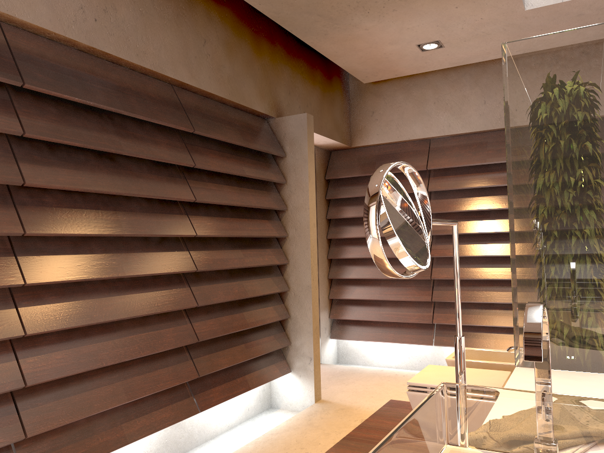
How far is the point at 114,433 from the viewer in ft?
7.65

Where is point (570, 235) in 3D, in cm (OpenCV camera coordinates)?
(94, 3, 183)

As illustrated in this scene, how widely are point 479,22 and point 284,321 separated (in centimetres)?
239

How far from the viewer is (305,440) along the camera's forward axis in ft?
9.45

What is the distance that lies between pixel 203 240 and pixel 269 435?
118 centimetres

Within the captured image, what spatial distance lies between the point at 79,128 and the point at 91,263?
0.58 m

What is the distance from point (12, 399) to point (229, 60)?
224cm

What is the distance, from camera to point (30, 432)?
196 centimetres

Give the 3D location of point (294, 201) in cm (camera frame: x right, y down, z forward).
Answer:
(-5, -18, 368)

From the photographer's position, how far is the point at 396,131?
474cm

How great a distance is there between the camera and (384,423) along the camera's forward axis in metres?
3.11

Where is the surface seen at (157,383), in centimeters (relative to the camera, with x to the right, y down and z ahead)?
(-70, 76, 255)

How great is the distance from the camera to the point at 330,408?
3.44 m

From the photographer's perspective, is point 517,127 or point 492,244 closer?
point 517,127

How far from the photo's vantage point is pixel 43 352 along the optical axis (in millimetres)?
2072

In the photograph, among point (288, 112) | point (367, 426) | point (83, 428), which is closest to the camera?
point (83, 428)

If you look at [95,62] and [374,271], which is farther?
[374,271]

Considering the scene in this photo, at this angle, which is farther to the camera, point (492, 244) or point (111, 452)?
point (492, 244)

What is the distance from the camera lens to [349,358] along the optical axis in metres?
5.02

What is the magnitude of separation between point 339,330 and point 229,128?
97.2 inches

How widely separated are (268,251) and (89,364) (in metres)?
1.55

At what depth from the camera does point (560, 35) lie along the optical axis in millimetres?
1859

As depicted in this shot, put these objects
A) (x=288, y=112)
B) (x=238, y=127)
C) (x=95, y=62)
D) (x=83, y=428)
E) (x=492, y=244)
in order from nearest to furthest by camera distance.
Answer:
(x=83, y=428)
(x=95, y=62)
(x=238, y=127)
(x=288, y=112)
(x=492, y=244)
